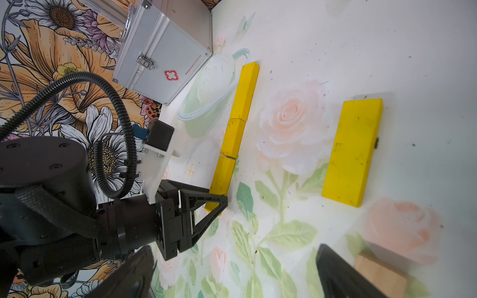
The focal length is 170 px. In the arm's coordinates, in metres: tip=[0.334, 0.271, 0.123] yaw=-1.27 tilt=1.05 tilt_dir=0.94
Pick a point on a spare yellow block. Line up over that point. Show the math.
Spare yellow block: at (351, 152)
Where the gripper would land: (316, 234)
Error right in the picture: about 0.046 m
Error up in the picture: about 0.071 m
Picture right, in the arm's axes = (cos(yaw), sin(yaw)) = (cos(-1.27), sin(-1.27)) = (0.296, -0.955)
Picture up, in the arm's axes = (-sin(yaw), cos(yaw)) = (0.955, 0.296)
Move = error right * picture right + error up * picture up = 0.046 * (0.296, -0.955) + 0.071 * (0.955, 0.296) = (0.081, -0.023) m
New position = tip + move = (0.334, 0.271) + (0.081, -0.023) = (0.415, 0.248) m
Distance to move = sqrt(0.081^2 + (-0.023)^2) = 0.084 m
Already lined up (within 0.02 m)? 0.084 >= 0.02, so no
